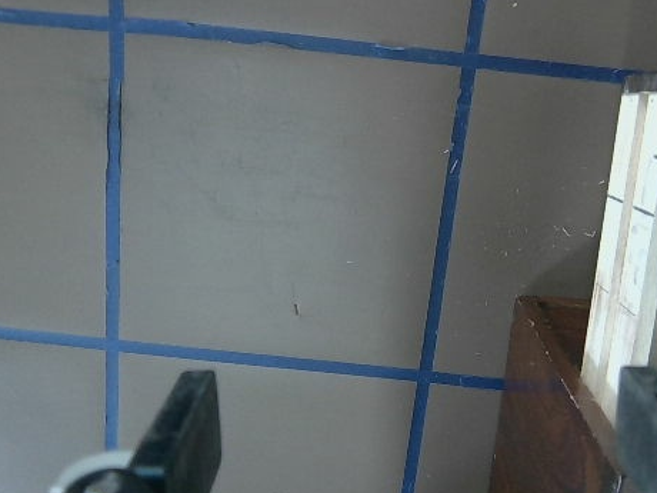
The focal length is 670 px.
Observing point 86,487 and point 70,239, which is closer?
point 86,487

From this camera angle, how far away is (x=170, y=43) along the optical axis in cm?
44.9

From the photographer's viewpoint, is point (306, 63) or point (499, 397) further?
point (499, 397)

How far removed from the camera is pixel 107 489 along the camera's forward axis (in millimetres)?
102

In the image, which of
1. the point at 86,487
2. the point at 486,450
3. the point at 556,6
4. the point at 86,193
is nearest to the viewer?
the point at 86,487

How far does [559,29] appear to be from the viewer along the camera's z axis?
16.81 inches

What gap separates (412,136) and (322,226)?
0.090 meters

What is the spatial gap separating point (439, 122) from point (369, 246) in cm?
10.1

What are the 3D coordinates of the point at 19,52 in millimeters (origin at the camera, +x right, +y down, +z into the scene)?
(-209, -132, 458)

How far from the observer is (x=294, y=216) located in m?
0.478

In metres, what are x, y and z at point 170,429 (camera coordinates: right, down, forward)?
(-0.028, 0.032, 0.121)

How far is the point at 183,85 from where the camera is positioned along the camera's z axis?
45.7cm

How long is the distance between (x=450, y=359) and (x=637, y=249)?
0.720 ft

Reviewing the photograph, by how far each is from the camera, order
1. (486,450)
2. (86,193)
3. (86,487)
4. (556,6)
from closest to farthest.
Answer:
(86,487) → (556,6) → (86,193) → (486,450)

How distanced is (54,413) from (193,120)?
0.259 m

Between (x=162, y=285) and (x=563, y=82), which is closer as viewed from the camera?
(x=563, y=82)

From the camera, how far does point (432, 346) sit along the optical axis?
500 millimetres

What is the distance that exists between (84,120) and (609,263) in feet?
1.157

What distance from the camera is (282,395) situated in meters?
0.521

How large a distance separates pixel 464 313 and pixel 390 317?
55mm

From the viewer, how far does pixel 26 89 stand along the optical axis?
46.6 cm

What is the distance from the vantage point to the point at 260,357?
1.684ft

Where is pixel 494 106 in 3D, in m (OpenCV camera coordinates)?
(0.113, -0.095, 0.445)
